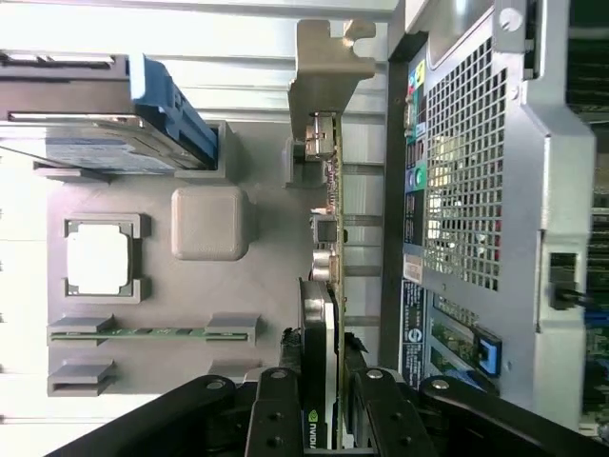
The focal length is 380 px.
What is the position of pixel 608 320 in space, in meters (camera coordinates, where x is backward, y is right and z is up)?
(-0.282, 0.232, -0.067)

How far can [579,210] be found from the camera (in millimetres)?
127

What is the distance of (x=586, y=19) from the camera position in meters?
0.259

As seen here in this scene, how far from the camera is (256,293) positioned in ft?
0.952

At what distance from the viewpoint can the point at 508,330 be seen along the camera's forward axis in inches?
5.72

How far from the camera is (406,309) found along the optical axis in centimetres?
28.1

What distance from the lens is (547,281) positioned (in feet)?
0.422

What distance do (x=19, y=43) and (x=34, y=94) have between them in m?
0.214

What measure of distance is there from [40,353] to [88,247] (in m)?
0.100

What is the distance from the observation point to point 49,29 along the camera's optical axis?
282 millimetres

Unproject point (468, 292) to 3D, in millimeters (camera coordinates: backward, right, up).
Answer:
(-179, 79, -29)

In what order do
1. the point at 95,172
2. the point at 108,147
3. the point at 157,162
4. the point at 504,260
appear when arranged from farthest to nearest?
the point at 95,172 → the point at 157,162 → the point at 108,147 → the point at 504,260

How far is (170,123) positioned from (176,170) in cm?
10.0

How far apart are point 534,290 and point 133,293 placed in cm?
25.3

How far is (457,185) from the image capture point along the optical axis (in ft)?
0.643

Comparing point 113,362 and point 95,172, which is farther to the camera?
point 113,362

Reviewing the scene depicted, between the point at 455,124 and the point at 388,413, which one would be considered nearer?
the point at 388,413
